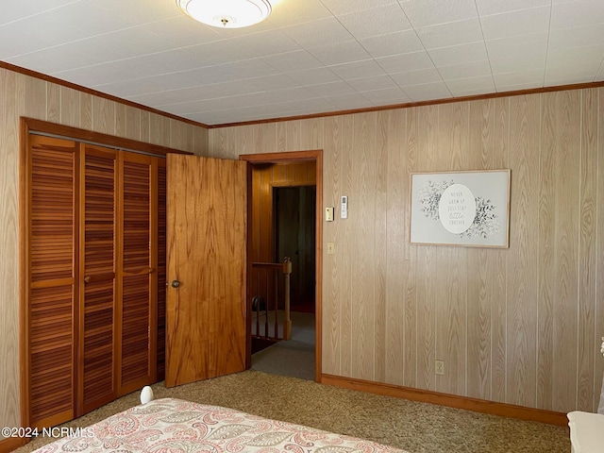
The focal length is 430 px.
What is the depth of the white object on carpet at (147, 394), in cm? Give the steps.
Opposite edges: (146, 385), (146, 404)
Real size: about 9.1 cm
Apparent size = 404 - 385 = 19 px
Distance = focal length * real size / apparent size = 430 * 9.1 / 19 = 205.9 cm
